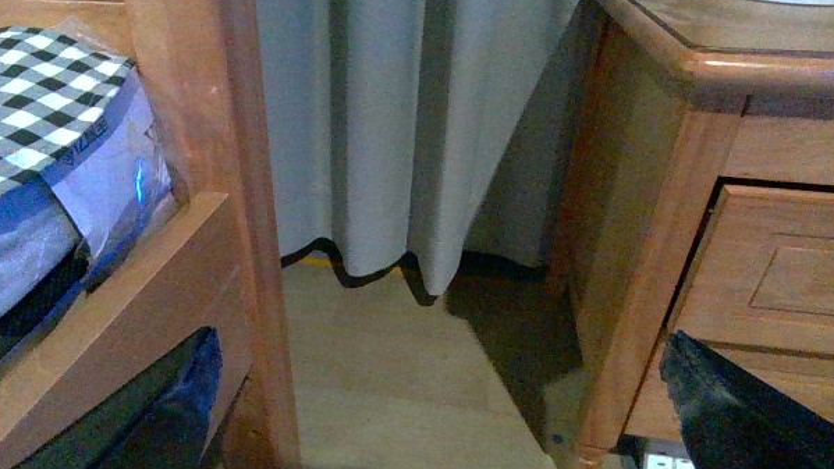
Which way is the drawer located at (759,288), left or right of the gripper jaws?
Going by the photo, right.

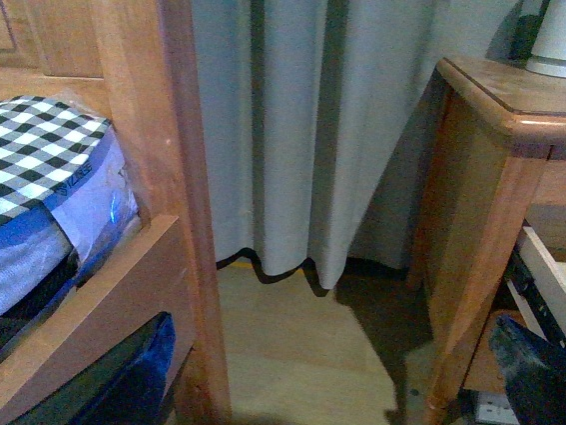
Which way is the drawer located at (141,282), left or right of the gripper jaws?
Going by the photo, left.

